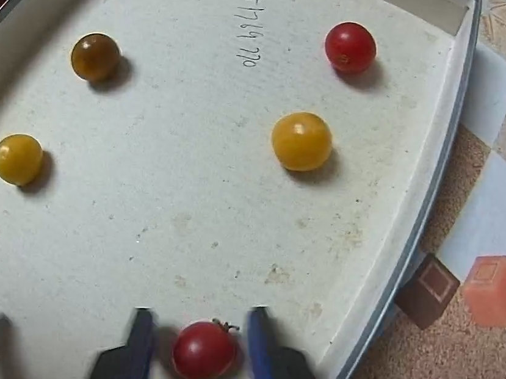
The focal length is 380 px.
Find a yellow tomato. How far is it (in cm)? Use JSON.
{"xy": [301, 135], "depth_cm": 12.4}
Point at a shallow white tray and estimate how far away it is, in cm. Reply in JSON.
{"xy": [169, 207], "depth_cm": 14.3}
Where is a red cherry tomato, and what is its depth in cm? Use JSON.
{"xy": [352, 49], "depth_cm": 13.0}
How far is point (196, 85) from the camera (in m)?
0.154
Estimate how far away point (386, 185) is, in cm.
13.3
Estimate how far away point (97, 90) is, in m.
0.163
